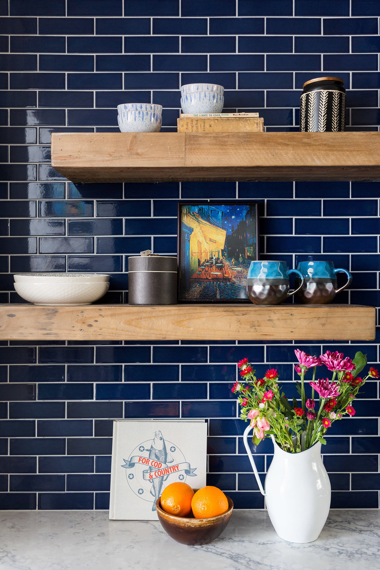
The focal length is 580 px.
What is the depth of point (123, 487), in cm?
158.9
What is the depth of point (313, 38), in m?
1.628
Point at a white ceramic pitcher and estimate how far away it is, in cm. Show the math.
Location: (295, 492)
Endpoints: (272, 435), (309, 541)
Span in the image = √((309 − 272)² + (541 − 435)²) = 112 px
Physical span ≈ 27.7 cm
Distance from the camera = focal length × physical span / span in the image = 580 × 27.7 / 112 = 143.4 cm
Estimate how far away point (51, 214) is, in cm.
164.3
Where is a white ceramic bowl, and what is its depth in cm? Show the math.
Location: (61, 293)
Endpoints: (17, 292), (107, 289)
Span in the image = √((107 − 17)² + (292 − 289)²) = 90 px
Physical span ≈ 22.4 cm
Distance from the camera = focal length × physical span / span in the image = 580 × 22.4 / 90 = 144.4 cm
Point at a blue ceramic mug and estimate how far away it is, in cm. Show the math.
Location: (270, 282)
Endpoints: (246, 285), (303, 277)
Span in the image = √((303 − 246)² + (285 − 277)²) = 58 px
Physical span ≈ 14.1 cm
Distance from the camera = focal length × physical span / span in the image = 580 × 14.1 / 58 = 141.0 cm
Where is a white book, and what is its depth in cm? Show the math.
Location: (154, 463)
Endpoints: (109, 507), (202, 419)
Span in the image = √((202 − 109)² + (507 − 419)²) = 128 px
Physical span ≈ 35.3 cm
Distance from the camera = focal length × physical span / span in the image = 580 × 35.3 / 128 = 160.0 cm
